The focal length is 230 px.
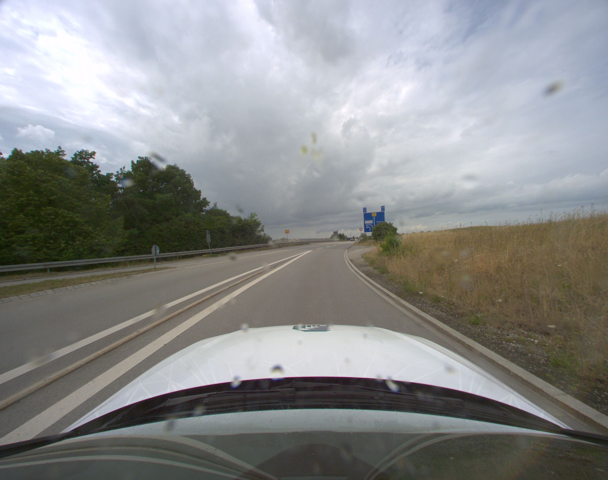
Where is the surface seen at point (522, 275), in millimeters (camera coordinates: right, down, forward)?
(4550, 776, 4826)

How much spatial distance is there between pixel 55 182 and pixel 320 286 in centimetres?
2032

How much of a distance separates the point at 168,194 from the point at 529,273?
110ft

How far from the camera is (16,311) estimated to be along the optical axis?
17.8 ft

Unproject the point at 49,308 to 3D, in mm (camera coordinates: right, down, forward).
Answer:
(-6411, 1704, 5631)

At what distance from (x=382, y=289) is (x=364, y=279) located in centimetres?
192

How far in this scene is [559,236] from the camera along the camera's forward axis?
228 inches

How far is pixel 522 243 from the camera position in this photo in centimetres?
655

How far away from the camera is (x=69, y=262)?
1407cm

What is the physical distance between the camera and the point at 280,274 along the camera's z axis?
1036 cm

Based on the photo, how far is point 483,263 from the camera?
610 cm

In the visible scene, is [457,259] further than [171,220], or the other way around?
[171,220]

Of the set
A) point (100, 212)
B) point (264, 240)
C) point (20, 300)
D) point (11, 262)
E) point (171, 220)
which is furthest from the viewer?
point (264, 240)

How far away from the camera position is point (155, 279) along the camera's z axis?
378 inches

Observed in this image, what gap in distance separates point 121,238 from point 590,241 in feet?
85.2

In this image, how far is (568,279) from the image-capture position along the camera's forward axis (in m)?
4.06

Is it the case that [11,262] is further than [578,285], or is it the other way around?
[11,262]

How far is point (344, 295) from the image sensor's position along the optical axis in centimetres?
622

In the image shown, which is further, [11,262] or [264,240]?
[264,240]

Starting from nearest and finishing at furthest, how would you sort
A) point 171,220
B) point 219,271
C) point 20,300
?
point 20,300, point 219,271, point 171,220

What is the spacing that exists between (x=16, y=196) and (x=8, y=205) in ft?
2.14

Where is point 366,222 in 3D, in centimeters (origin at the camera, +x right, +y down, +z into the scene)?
(1040, -290, 4057)

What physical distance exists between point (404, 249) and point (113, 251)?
21.9m
